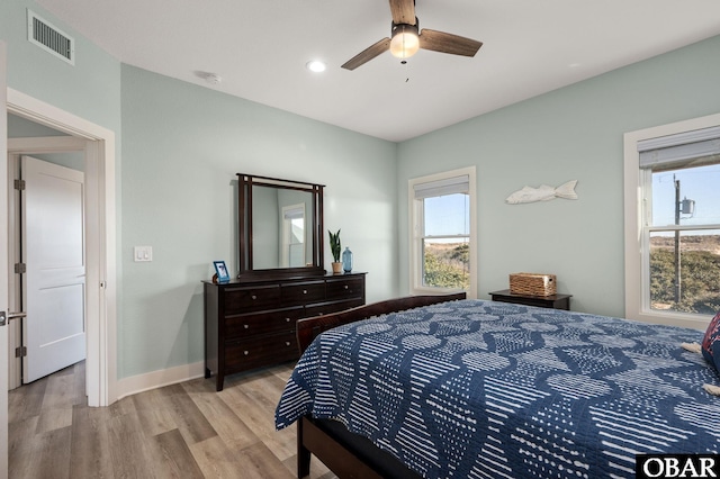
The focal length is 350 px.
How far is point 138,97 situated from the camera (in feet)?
9.37

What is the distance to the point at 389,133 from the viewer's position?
4508 mm

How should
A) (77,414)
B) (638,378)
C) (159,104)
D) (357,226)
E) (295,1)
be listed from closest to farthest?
(638,378)
(295,1)
(77,414)
(159,104)
(357,226)

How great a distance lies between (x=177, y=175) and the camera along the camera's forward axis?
10.0ft

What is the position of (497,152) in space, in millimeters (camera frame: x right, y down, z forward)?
(1487, -941, 3760)

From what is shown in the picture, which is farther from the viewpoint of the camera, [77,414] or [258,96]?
[258,96]

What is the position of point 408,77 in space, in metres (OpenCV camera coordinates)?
(0.42, -1.41, 3.02)

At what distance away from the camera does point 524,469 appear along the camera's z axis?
87 centimetres

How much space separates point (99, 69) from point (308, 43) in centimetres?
155

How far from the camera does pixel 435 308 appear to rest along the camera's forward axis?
2.23 metres

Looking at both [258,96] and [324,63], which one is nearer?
[324,63]

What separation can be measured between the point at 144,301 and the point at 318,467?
6.50 ft

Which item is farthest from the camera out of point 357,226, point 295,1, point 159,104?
point 357,226

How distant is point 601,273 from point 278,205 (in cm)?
307

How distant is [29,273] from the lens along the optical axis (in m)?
3.06

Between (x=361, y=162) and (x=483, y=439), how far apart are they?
12.7ft

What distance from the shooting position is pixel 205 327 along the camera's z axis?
125 inches

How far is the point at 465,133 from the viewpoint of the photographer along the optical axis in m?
4.06

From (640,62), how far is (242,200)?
357 centimetres

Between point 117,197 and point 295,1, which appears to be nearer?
point 295,1

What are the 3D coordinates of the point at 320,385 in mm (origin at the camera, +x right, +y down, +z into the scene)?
(-178, 649, 1553)

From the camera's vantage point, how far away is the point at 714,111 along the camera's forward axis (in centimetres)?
247

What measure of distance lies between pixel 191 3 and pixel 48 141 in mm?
1736
